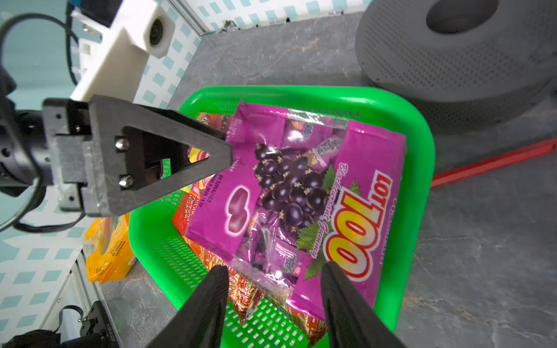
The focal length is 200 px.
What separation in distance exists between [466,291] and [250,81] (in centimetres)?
45.6

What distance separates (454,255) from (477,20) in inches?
8.99

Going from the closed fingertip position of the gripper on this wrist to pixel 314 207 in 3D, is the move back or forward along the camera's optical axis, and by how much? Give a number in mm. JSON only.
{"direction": "forward", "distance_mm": 47}

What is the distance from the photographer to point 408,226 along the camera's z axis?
14.4 cm

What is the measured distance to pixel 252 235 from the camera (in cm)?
15.7

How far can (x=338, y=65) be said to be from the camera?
33.7cm

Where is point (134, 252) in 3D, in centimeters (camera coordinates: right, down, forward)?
(-20.0, 11.1, 27.9)

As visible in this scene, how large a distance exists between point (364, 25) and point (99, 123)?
0.983 ft

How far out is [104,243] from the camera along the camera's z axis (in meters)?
0.411

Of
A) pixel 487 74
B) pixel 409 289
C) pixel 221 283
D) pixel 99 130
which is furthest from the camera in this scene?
pixel 409 289

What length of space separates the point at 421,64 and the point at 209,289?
26.0 centimetres

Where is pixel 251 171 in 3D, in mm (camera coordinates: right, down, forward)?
(-20, 2, 177)

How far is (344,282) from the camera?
2.88 inches

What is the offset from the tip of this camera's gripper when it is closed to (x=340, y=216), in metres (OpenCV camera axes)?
(0.045, -0.020, 0.040)

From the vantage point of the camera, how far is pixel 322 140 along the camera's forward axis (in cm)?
15.6

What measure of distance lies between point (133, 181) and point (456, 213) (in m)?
0.293

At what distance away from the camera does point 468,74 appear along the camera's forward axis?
0.579ft

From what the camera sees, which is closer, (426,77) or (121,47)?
(121,47)

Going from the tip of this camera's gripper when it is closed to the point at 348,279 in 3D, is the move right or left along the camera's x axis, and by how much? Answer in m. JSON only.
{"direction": "right", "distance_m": 0.028}

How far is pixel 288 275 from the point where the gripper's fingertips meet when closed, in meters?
0.045

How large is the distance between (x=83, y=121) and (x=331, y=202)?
0.171m

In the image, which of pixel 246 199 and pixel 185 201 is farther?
pixel 185 201

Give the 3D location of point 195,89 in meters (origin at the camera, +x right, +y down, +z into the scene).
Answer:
(-0.225, -0.212, 0.556)

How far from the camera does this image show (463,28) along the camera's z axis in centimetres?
21.3

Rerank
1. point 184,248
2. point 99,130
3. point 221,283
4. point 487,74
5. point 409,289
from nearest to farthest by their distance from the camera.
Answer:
point 221,283, point 99,130, point 487,74, point 409,289, point 184,248

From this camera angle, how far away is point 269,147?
0.175 metres

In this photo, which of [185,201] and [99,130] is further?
[185,201]
